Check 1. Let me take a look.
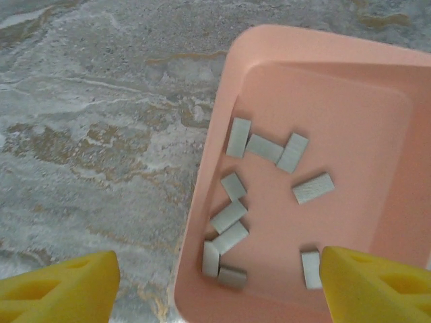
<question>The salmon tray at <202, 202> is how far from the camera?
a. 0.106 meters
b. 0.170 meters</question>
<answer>b</answer>
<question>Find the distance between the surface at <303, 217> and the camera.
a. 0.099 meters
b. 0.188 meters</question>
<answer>b</answer>
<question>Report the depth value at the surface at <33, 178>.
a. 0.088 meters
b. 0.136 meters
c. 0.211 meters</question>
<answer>c</answer>
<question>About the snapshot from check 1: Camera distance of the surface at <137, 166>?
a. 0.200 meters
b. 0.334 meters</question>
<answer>a</answer>
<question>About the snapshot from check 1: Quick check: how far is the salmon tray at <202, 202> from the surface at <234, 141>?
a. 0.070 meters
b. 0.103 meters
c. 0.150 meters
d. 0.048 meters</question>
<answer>d</answer>
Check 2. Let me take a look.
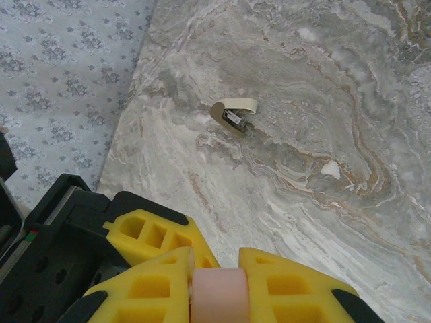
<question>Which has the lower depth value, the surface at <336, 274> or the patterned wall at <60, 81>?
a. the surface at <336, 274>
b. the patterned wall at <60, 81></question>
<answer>a</answer>
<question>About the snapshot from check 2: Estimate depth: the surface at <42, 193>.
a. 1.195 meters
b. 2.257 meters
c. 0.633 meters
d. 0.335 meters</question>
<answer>c</answer>
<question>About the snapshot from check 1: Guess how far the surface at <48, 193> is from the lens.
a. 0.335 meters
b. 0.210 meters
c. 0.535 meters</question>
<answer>b</answer>
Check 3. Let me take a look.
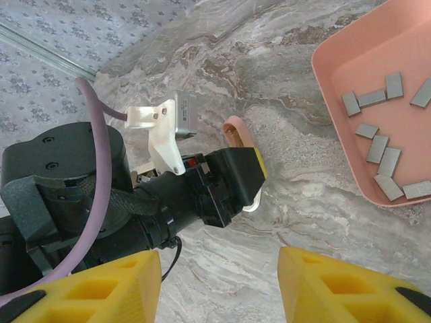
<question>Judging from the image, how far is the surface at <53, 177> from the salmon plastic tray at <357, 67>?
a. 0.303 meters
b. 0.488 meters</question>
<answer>a</answer>
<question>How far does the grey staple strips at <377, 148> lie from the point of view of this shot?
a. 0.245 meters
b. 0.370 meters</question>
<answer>a</answer>
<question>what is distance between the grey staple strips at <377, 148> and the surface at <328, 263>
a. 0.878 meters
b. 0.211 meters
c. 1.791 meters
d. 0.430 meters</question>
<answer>b</answer>
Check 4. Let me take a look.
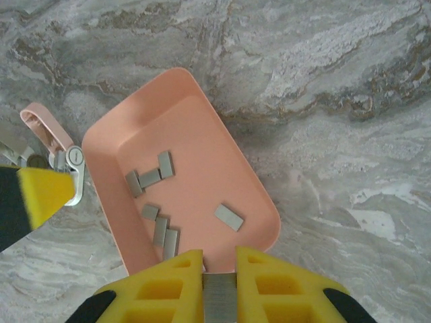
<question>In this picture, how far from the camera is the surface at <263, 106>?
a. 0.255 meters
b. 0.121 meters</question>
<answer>a</answer>
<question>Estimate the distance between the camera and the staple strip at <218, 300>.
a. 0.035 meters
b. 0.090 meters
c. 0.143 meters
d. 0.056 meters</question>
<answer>b</answer>
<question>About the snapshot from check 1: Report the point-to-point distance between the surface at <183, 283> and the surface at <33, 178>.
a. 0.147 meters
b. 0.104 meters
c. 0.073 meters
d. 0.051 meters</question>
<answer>a</answer>
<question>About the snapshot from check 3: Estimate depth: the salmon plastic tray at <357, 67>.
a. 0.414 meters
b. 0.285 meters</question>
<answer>b</answer>
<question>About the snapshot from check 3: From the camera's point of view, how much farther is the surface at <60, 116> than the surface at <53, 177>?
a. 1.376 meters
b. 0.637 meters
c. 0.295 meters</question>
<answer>b</answer>
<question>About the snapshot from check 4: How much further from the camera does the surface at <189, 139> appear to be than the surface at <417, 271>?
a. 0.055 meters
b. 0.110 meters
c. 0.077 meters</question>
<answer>c</answer>
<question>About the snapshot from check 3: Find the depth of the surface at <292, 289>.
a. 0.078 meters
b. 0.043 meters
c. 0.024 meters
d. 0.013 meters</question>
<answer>a</answer>
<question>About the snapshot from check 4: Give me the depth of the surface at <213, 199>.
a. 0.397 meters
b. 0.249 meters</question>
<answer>b</answer>
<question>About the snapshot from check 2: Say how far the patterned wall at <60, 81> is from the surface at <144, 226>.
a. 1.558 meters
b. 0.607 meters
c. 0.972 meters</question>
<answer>b</answer>
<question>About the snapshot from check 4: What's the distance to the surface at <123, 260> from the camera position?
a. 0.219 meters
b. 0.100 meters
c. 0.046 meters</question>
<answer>a</answer>
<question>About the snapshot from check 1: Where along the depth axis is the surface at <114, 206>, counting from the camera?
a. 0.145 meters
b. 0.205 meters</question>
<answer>b</answer>
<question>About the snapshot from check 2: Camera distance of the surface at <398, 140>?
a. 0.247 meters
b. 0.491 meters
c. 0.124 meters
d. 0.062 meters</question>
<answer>a</answer>
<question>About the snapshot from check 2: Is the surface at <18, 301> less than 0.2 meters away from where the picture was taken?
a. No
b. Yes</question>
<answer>b</answer>
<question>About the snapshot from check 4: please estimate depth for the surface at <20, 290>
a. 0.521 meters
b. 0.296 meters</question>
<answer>b</answer>
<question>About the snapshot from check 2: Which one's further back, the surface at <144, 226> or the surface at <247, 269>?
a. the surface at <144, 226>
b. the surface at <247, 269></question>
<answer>a</answer>
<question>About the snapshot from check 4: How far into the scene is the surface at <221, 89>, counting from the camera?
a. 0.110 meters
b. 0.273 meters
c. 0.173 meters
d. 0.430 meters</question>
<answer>b</answer>
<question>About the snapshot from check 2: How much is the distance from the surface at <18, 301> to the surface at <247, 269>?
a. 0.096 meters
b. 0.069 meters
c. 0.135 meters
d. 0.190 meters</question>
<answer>a</answer>
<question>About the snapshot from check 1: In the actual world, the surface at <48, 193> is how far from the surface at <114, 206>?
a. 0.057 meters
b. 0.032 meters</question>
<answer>a</answer>
